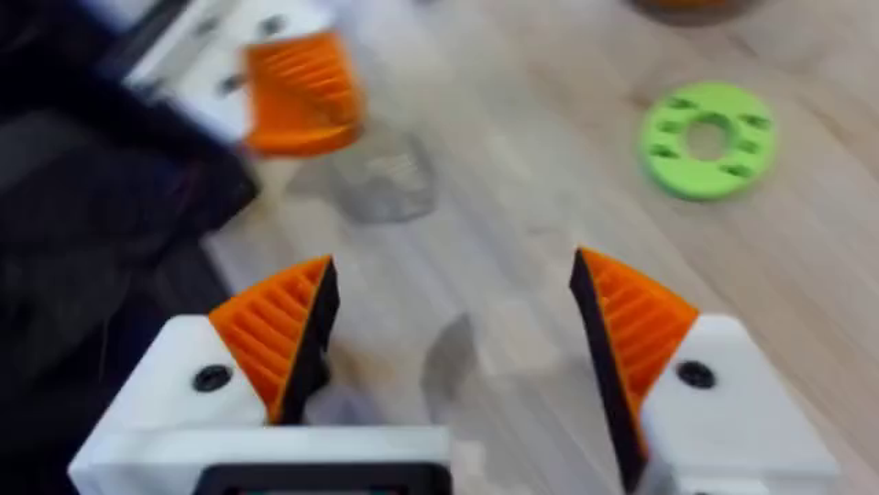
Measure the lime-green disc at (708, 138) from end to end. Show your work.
Real size ≈ 9.0 cm
Endpoints: (708, 81), (708, 198)
Size in the image = 198 - 81 = 117 px
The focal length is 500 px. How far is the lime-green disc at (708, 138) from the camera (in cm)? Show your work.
Distance = focal length × real size / size in the image = 500 × 9.0 / 117 = 38.5 cm
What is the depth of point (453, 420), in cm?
39.0
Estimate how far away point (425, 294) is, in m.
0.412
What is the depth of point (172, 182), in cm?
48.5
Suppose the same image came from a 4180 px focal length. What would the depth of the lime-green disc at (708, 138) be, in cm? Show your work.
Distance = focal length × real size / size in the image = 4180 × 9.0 / 117 = 321.5 cm
